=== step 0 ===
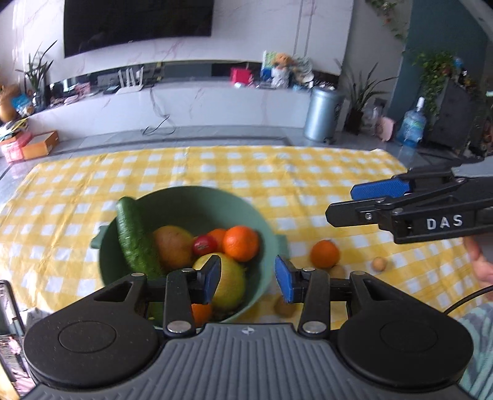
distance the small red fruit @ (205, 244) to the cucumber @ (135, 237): 0.081 meters
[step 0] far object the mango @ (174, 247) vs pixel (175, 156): pixel (175, 156)
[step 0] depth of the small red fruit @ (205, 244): 0.260 meters
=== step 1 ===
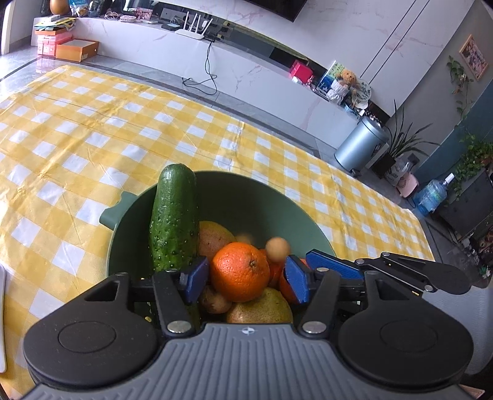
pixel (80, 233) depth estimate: 0.188 meters
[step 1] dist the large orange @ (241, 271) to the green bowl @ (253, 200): 0.102 meters
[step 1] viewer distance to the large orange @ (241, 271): 0.143 meters
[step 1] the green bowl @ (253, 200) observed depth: 0.232 meters
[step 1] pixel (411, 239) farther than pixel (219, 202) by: 0.290 meters
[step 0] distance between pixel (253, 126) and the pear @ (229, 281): 1.637 meters
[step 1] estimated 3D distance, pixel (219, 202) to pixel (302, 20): 1.725 meters
